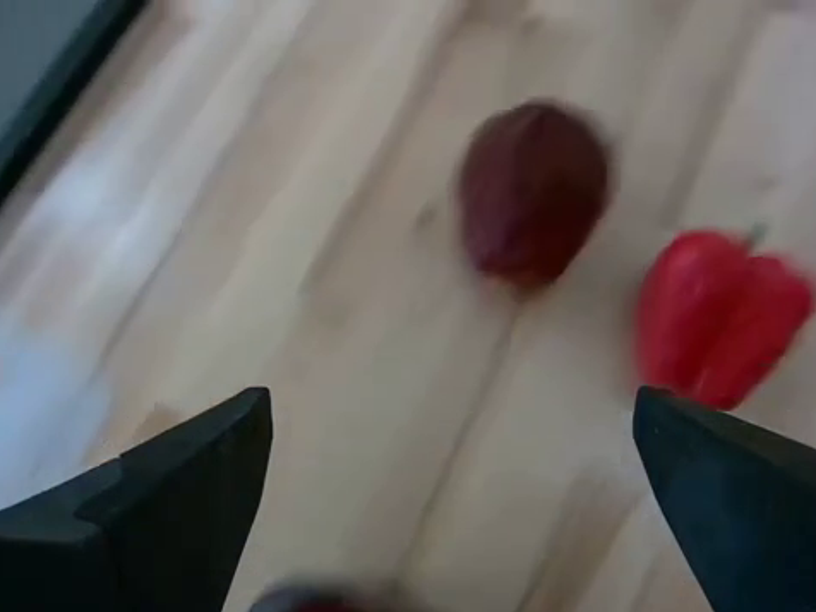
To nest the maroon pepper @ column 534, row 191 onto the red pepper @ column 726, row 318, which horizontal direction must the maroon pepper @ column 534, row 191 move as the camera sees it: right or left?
right

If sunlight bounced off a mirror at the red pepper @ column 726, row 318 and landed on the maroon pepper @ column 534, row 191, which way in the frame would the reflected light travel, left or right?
left

